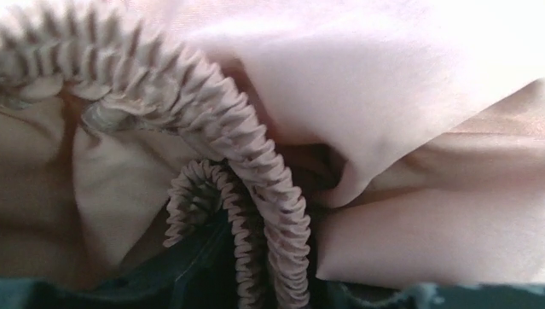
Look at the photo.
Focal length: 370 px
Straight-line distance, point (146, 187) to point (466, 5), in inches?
That's roughly 4.2 inches.
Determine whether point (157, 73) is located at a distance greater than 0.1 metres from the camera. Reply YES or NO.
NO.
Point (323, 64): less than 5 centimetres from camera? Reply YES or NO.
NO.
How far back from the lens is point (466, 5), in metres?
Roughly 0.098 metres.
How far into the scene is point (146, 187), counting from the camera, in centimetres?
Roughly 12.2 centimetres.
